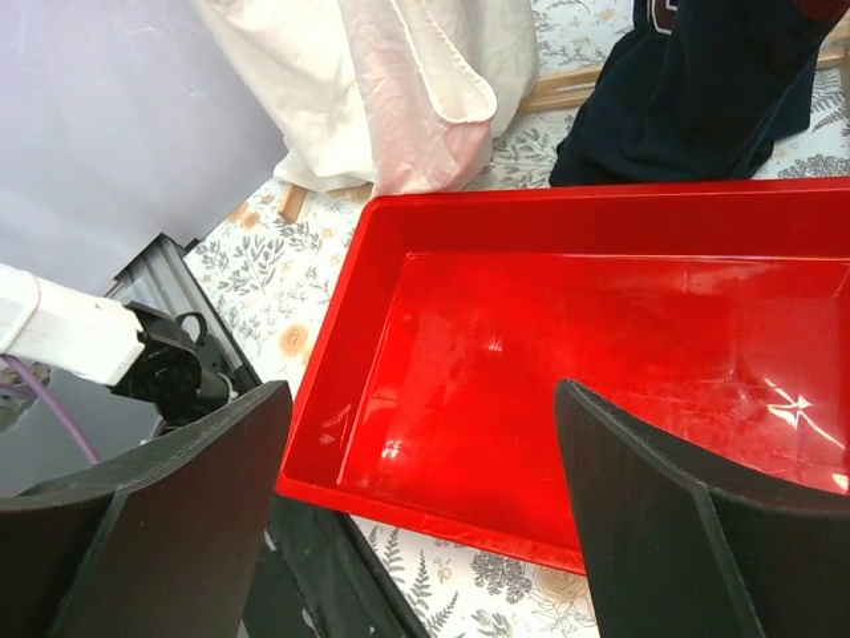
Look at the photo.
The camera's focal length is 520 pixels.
[request] In terms of the image's left and right, which way does the garment @ (695,99) go to reach the white fabric @ (393,93)?
[reply] Left
[request] After a forward step of 20cm, would the gripper's fingertips sit beyond the garment @ (695,99)? (Y/N)
[reply] N
